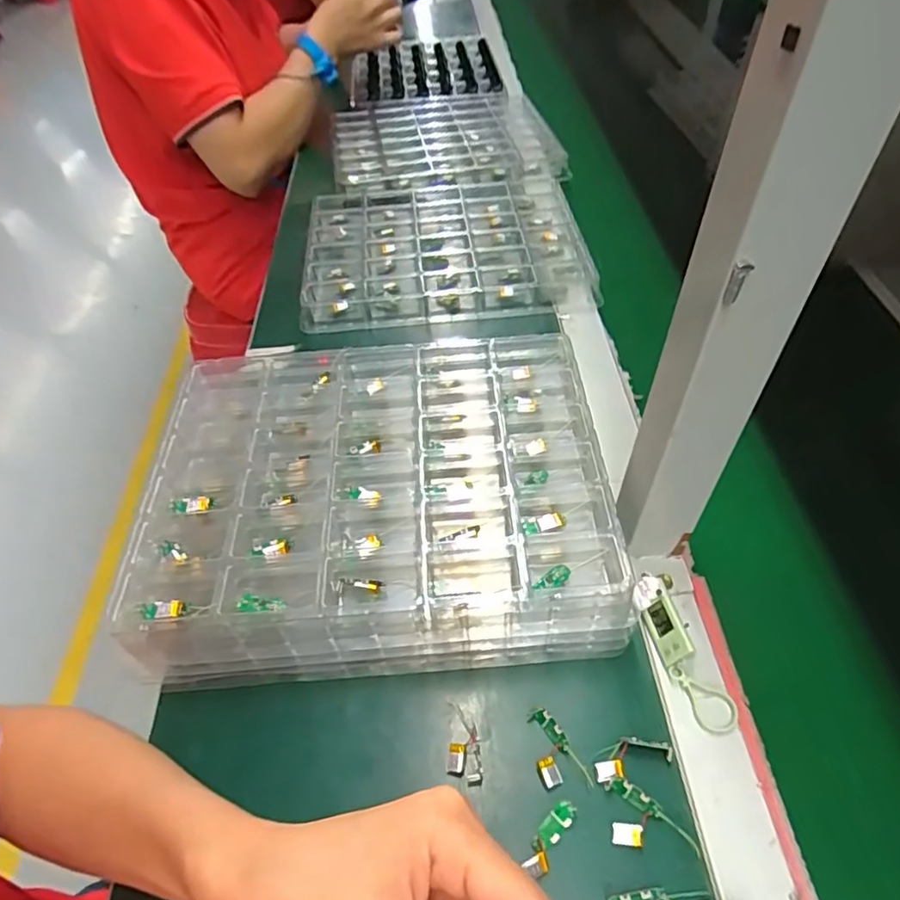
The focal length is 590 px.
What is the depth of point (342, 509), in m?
0.388
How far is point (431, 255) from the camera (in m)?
0.643
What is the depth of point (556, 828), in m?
0.307
